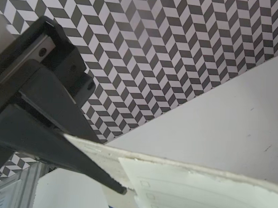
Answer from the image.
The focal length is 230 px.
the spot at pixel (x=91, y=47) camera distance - 19.0 inches
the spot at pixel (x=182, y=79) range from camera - 22.3 inches
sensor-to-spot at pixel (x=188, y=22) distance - 19.1 inches
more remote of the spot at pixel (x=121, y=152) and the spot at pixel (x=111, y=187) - the spot at pixel (x=111, y=187)
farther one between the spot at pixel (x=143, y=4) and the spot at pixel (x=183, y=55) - the spot at pixel (x=183, y=55)
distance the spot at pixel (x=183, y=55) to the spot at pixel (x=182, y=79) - 2.4 inches
